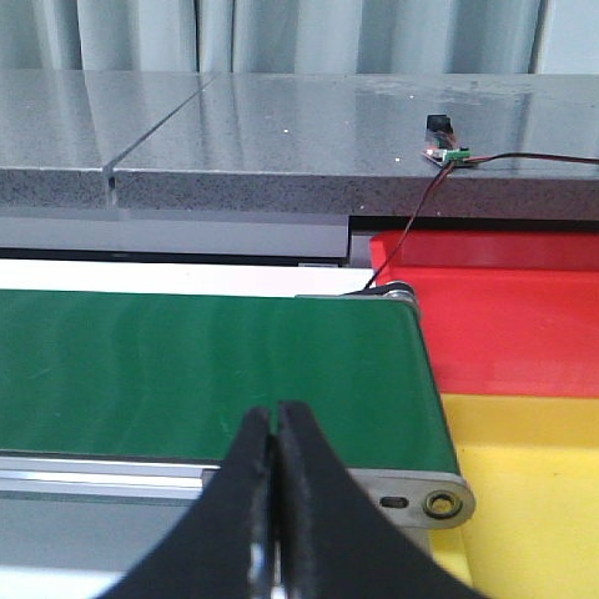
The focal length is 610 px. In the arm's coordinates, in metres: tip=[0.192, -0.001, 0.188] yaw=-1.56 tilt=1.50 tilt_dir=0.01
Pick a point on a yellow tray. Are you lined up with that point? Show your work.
Yellow tray: pixel (574, 499)
Spot straight below the gripper: below the picture
Error right in the picture ≈ 0.154 m
Error up in the picture ≈ 0.161 m
Picture right, in the arm's axes = (cos(yaw), sin(yaw)) = (cos(-1.56), sin(-1.56)) = (0.011, -1.000)
Picture up, in the arm's axes = (-sin(yaw), cos(yaw)) = (1.000, 0.011)
Move = error right × picture right + error up × picture up = 0.154 × (0.011, -1.000) + 0.161 × (1.000, 0.011) = (0.163, -0.152) m
New position = tip + move = (0.192, -0.001) + (0.163, -0.152) = (0.355, -0.153) m
Length of the move = √(0.163² + (-0.152)²) = 0.223 m
Lined up (within 0.02 m)? 0.223 ≥ 0.02, so no
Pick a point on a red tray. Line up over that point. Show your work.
Red tray: pixel (549, 332)
Spot straight below the gripper: below the picture
Error right in the picture ≈ 0.210 m
Error up in the picture ≈ 0.335 m
Picture right, in the arm's axes = (cos(yaw), sin(yaw)) = (cos(-1.56), sin(-1.56)) = (0.011, -1.000)
Picture up, in the arm's axes = (-sin(yaw), cos(yaw)) = (1.000, 0.011)
Move = error right × picture right + error up × picture up = 0.210 × (0.011, -1.000) + 0.335 × (1.000, 0.011) = (0.337, -0.206) m
New position = tip + move = (0.192, -0.001) + (0.337, -0.206) = (0.529, -0.207) m
Length of the move = √(0.337² + (-0.206)²) = 0.395 m
Lined up before moving (within 0.02 m)? 0.395 ≥ 0.02, so no
